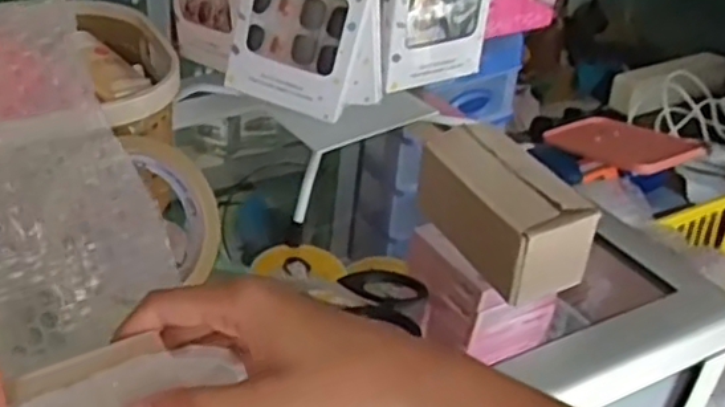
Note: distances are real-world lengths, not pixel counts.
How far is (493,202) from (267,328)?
0.185 metres

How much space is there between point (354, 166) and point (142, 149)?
1.264 feet

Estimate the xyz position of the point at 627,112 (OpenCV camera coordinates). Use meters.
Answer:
(0.358, -0.129, 1.182)

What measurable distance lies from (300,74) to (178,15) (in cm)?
10.2

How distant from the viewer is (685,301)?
0.504 metres

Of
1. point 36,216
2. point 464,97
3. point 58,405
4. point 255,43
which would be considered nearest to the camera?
point 58,405

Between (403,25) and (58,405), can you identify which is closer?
(58,405)

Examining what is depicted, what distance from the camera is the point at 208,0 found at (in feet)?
1.526

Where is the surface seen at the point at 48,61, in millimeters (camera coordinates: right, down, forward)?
(-162, -73, 391)

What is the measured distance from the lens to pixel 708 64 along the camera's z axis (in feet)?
4.130

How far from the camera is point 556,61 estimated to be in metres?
2.585

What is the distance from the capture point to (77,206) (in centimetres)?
38.8

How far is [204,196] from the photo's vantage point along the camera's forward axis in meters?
0.429

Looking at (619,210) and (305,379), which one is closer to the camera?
(305,379)

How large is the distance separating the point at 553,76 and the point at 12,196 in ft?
7.895

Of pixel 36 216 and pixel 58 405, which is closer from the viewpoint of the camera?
pixel 58 405

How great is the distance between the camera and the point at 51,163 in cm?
38.9

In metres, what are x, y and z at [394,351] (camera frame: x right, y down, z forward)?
(0.011, 0.058, 0.322)

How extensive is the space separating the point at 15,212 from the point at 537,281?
305 mm

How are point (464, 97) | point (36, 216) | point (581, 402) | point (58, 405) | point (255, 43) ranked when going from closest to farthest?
point (58, 405), point (36, 216), point (255, 43), point (581, 402), point (464, 97)

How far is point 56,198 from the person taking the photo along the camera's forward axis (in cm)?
38.4

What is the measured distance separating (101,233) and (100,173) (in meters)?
0.031

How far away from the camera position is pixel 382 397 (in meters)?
0.314
